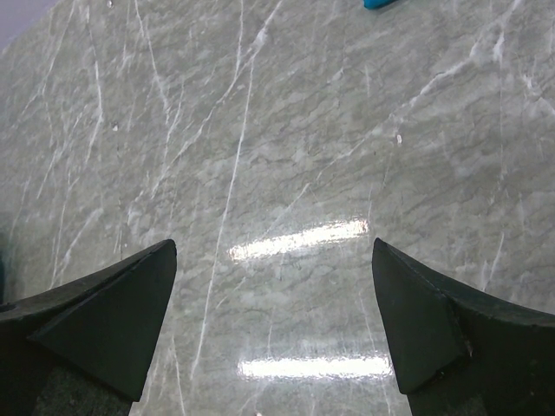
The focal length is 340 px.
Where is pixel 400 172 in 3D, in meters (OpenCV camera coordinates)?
(0.090, -0.026, 0.264)

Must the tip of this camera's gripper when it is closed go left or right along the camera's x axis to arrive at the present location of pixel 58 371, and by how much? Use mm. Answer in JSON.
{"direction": "left", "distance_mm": 44}

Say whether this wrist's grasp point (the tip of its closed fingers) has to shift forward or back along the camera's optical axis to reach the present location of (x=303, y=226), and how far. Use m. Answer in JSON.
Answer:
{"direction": "forward", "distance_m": 0.148}

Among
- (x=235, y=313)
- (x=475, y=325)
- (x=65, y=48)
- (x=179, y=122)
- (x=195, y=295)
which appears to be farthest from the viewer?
(x=65, y=48)

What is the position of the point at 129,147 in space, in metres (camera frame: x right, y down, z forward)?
(-0.196, -0.074, 0.428)

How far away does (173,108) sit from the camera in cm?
39.8

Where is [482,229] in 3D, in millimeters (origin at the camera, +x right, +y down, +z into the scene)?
(136, 16, 233)

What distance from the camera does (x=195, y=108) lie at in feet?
1.248

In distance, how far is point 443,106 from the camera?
25.6 centimetres

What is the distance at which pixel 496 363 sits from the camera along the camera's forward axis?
0.200ft

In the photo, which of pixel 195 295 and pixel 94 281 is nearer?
pixel 94 281

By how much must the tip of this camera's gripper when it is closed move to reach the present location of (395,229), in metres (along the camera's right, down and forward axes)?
(0.090, -0.001, 0.111)

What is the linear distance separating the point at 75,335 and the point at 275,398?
9.97 inches

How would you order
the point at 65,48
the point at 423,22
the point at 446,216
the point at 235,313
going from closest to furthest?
the point at 446,216, the point at 423,22, the point at 235,313, the point at 65,48

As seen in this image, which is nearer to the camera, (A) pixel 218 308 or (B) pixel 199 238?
(A) pixel 218 308

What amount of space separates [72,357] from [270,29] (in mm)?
344

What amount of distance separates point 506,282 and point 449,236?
0.045m

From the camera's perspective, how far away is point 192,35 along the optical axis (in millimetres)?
399

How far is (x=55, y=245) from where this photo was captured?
1.574 ft

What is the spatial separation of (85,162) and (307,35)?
1.145ft

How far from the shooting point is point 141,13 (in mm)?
453

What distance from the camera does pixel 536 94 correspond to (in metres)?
0.228

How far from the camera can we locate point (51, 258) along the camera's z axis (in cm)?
47.9

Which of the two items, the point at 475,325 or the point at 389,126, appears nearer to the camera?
the point at 475,325

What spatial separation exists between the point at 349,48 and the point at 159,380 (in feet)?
1.236

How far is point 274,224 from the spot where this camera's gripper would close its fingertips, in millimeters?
163

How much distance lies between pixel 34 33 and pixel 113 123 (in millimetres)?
325
